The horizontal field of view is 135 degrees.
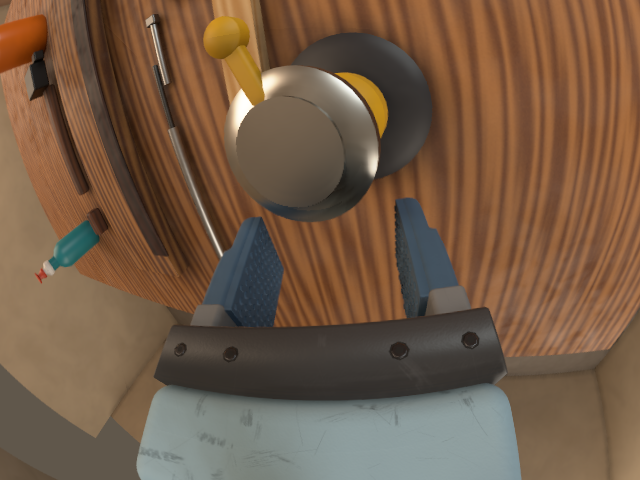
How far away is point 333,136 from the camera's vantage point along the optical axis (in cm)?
7.8

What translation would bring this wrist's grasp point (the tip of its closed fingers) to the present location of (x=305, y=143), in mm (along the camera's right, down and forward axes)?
(-11, -30, -49)

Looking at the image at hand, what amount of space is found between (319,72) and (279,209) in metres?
0.054

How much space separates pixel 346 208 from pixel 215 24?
81 mm

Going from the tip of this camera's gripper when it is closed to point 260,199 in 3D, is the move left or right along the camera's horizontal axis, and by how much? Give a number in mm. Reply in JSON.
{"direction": "left", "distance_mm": 30}

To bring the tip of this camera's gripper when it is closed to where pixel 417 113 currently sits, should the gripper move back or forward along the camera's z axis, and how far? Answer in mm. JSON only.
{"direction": "forward", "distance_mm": 19}

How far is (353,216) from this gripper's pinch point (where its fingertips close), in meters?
0.107

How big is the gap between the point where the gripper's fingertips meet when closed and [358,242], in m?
0.121

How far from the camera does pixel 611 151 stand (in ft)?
0.377

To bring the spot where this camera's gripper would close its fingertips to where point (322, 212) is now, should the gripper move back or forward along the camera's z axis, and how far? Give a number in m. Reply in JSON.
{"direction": "back", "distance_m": 0.031}

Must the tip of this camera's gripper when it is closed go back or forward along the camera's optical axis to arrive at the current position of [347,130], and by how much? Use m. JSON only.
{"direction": "back", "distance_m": 0.053}

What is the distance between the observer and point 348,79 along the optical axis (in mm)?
122

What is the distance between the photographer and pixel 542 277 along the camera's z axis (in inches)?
7.86

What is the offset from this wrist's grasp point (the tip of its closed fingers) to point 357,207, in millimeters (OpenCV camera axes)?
(25, -27, 96)

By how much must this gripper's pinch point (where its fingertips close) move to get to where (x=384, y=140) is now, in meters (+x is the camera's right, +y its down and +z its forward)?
(0.036, -0.065, 0.037)

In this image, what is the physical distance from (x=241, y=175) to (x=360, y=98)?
0.176ft

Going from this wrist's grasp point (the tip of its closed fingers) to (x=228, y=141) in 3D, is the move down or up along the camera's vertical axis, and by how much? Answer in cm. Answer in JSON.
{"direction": "up", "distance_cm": 3.7}

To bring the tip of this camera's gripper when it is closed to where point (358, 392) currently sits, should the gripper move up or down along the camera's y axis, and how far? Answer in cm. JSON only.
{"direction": "down", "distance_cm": 3.4}

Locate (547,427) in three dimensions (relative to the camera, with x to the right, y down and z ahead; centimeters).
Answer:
(150.9, 124.4, 102.2)

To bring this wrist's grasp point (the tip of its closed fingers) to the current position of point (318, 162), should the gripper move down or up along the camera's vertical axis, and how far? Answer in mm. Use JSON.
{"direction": "up", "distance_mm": 24}
